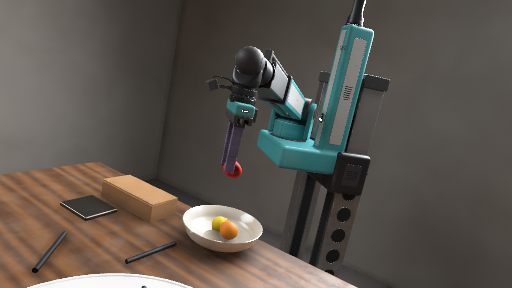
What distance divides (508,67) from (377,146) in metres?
0.86

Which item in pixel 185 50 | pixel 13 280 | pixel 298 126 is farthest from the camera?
pixel 185 50

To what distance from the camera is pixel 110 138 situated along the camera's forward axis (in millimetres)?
2872

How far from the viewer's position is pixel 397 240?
232.5cm

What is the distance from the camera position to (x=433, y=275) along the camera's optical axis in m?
2.23

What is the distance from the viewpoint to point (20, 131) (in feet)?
7.39

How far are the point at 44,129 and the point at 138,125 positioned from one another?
2.701ft

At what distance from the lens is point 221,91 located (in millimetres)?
2976

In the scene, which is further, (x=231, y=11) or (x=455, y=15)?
(x=231, y=11)

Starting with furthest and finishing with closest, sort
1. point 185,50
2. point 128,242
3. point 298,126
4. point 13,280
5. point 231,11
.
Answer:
1. point 185,50
2. point 231,11
3. point 298,126
4. point 128,242
5. point 13,280

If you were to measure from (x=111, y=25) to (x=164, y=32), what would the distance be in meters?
0.54

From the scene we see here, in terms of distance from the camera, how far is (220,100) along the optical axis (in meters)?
2.99

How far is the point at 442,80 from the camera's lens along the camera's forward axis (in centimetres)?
211.9

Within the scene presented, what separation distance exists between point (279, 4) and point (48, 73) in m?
1.74

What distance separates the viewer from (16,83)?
2.15 m

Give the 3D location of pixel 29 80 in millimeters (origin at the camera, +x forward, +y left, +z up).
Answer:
(2213, 1482, 415)

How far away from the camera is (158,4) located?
2905 mm

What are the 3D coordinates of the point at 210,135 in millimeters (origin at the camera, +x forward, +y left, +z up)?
(3074, 413, 77)

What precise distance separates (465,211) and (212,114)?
2056mm

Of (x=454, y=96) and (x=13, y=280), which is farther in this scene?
(x=454, y=96)

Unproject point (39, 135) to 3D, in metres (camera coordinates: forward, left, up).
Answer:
(2.365, 1.514, 0.059)

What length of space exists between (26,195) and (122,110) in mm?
2044

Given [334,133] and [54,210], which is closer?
[54,210]
